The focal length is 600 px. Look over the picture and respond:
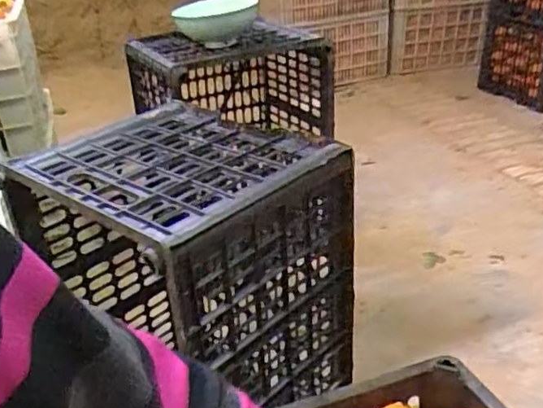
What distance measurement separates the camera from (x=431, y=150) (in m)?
1.86

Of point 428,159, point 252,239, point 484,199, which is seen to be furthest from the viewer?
point 428,159

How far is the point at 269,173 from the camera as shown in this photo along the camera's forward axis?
69.0 cm

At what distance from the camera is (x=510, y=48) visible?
7.046 ft

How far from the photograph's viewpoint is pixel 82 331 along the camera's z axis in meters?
0.27

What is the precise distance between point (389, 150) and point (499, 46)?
67.1 centimetres

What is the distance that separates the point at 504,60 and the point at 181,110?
166.0cm

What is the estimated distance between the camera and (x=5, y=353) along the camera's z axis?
9.29 inches

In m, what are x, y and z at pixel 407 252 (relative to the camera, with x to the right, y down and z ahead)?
(0.309, 0.111, 1.374)

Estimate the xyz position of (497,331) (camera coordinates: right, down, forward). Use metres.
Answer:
(0.423, 0.237, 1.132)

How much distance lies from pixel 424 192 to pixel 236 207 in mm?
1112

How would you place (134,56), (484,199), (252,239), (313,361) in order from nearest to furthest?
(252,239) → (313,361) → (134,56) → (484,199)

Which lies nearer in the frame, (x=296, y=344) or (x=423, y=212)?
(x=296, y=344)

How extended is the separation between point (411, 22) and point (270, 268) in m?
2.01

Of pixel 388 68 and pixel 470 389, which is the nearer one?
pixel 470 389

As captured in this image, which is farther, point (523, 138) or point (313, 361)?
point (523, 138)

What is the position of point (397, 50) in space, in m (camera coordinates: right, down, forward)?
(0.518, -0.630, 2.497)

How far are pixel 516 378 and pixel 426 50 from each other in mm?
1801

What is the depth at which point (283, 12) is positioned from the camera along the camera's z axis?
2.49m

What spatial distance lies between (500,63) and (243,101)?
3.888 ft

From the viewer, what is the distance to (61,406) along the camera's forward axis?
0.27 metres

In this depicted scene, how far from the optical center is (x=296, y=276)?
0.74m

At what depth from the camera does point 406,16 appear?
2.42m
